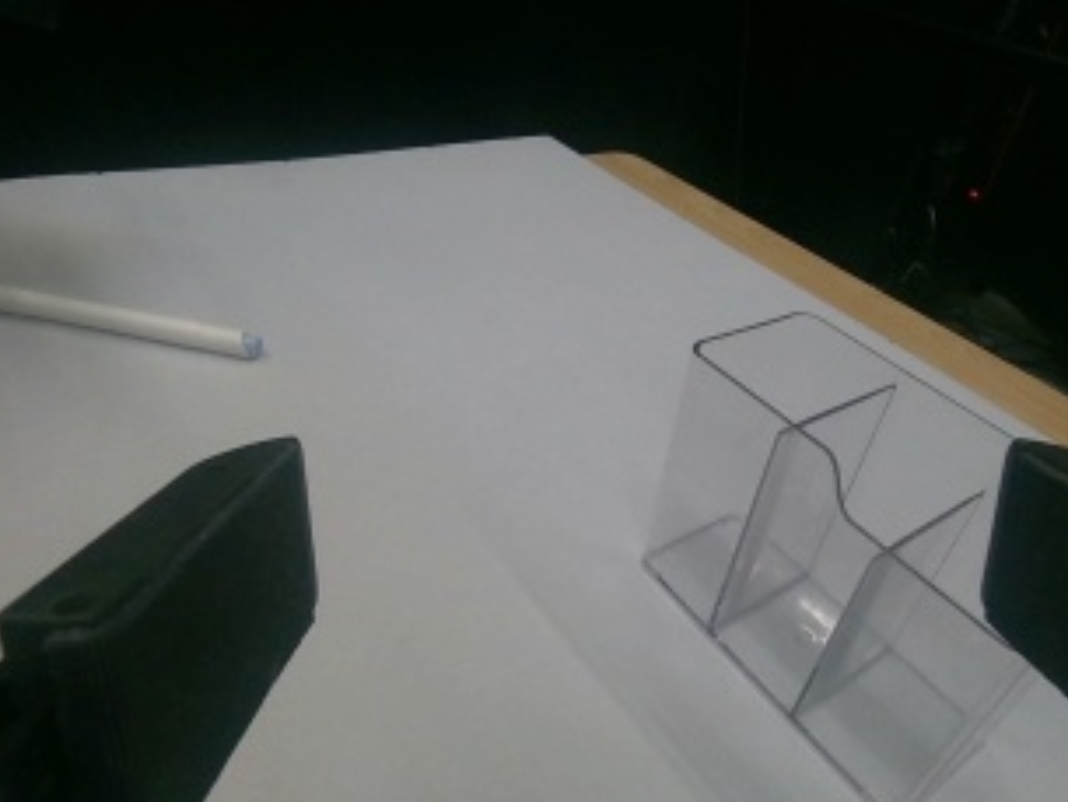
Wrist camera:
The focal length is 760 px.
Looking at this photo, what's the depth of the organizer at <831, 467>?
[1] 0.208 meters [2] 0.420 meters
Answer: 1
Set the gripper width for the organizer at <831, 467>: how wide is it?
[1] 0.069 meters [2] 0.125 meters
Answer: 2
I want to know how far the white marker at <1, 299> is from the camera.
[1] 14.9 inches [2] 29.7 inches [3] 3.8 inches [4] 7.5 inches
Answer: 1
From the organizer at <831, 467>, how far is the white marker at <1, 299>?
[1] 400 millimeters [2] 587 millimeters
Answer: 1
